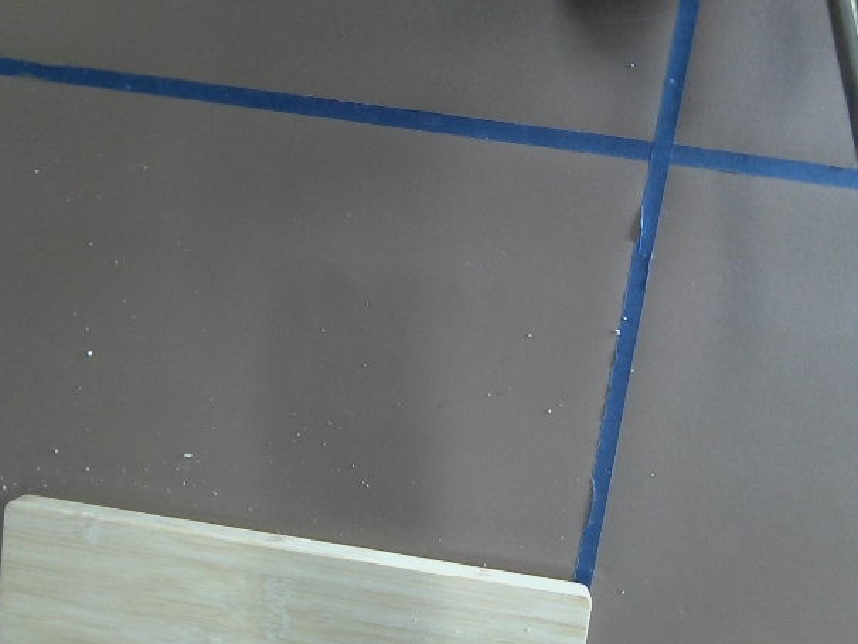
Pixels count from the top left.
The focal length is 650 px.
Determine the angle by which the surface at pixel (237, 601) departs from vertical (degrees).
89
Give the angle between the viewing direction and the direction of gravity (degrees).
7
